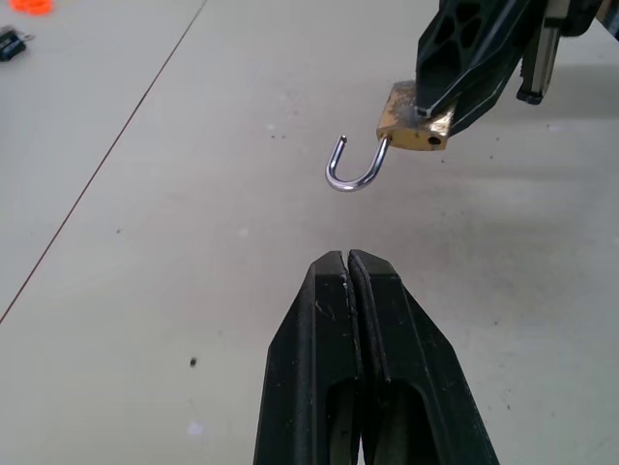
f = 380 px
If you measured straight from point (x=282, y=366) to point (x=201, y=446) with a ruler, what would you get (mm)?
I get 98 mm.

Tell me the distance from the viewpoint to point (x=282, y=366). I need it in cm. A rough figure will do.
Estimated at 6 cm.

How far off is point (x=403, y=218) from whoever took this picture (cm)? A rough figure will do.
Point (x=403, y=218) sits about 20 cm away.

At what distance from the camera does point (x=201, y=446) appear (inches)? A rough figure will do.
It's about 5 in away.

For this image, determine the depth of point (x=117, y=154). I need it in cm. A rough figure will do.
Point (x=117, y=154) sits about 24 cm away.

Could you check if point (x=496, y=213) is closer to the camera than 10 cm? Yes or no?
No

